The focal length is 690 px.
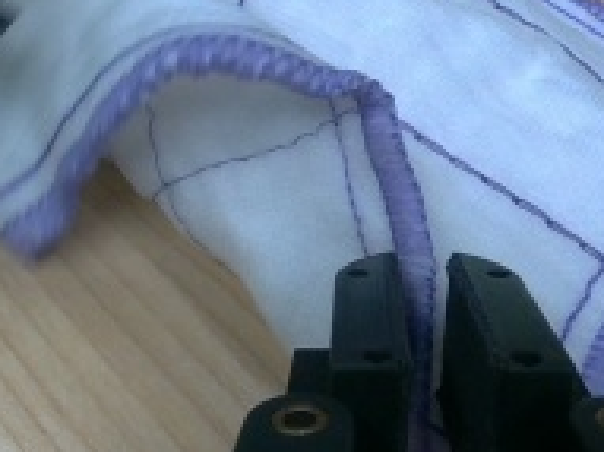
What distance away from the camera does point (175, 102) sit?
0.115 meters

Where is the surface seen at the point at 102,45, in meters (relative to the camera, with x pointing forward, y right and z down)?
(0.124, -0.034, -0.031)

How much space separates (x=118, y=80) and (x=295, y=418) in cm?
6.2

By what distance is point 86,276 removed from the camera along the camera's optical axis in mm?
130

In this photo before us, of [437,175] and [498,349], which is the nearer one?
[498,349]

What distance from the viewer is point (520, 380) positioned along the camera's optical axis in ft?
0.228

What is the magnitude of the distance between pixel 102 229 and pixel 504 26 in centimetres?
8.9

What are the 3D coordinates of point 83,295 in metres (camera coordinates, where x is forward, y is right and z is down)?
(0.128, -0.040, 0.013)

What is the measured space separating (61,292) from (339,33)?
0.075 meters

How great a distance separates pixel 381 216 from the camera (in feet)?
0.336

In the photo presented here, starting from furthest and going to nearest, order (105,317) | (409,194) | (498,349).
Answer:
(105,317), (409,194), (498,349)

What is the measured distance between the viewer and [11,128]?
5.10 inches

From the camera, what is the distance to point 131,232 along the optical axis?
0.135m

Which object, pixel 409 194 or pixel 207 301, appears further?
pixel 207 301

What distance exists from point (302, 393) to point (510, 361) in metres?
0.023

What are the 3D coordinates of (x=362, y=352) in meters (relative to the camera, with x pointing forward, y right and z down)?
(0.074, 0.007, 0.014)

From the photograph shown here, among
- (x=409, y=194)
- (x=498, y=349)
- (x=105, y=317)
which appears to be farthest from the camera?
(x=105, y=317)

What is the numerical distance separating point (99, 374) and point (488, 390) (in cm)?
7.4

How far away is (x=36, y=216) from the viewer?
128 mm

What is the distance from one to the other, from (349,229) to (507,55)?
0.058 meters

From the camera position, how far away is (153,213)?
0.138 metres

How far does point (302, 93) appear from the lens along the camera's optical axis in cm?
10.4
